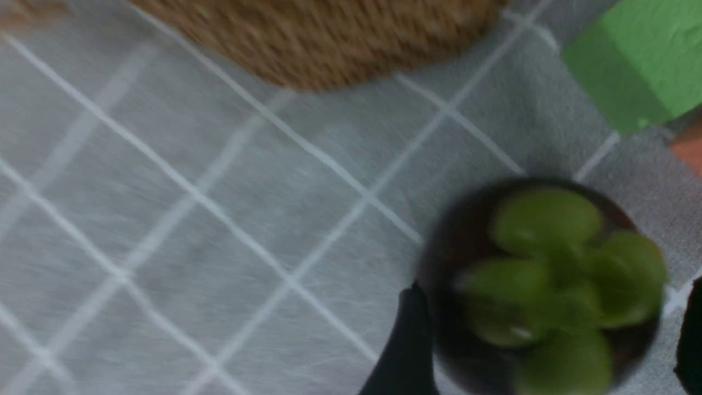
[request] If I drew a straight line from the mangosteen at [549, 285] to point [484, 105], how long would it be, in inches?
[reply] 3.0 inches
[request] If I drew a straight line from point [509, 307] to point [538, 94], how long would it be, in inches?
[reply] 3.4 inches
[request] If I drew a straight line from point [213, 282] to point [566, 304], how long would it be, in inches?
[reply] 4.7 inches
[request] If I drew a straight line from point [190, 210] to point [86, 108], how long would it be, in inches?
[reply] 2.3 inches
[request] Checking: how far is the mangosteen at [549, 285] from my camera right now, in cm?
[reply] 11.9 centimetres
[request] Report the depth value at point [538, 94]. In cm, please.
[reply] 17.1 centimetres
